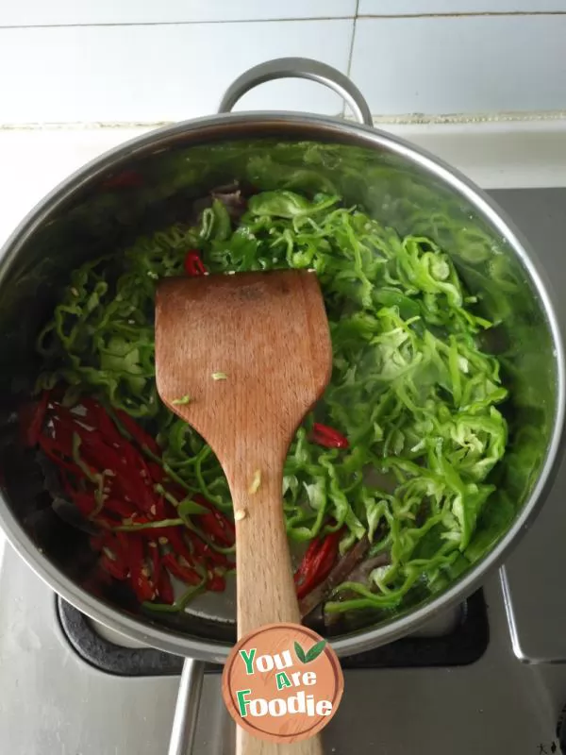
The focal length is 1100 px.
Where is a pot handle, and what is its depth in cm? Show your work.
Position in the image: (299, 73)
Edge pixels: (239, 76), (361, 93)
Span in pixels = √((361 − 239)² + (93 − 76)²) = 123 px
True span ≈ 7.6 cm
Distance = focal length × true span / span in pixels = 1100 × 7.6 / 123 = 68.0 cm
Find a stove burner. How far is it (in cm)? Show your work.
Position in the image: (377, 658)
Edge pixels: (72, 646), (487, 643)
Span in pixels = √((487 − 72)² + (646 − 643)²) = 415 px
True span ≈ 25.2 cm
Distance = focal length × true span / span in pixels = 1100 × 25.2 / 415 = 66.8 cm
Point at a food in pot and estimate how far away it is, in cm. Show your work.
Position in the image: (341, 458)
Edge pixels: (40, 390), (504, 427)
Span in pixels = √((504 − 40)² + (427 − 390)²) = 465 px
True span ≈ 31.0 cm
Distance = focal length × true span / span in pixels = 1100 × 31.0 / 465 = 73.3 cm
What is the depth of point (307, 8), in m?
0.72
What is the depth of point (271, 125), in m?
0.68
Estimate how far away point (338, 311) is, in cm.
77.4
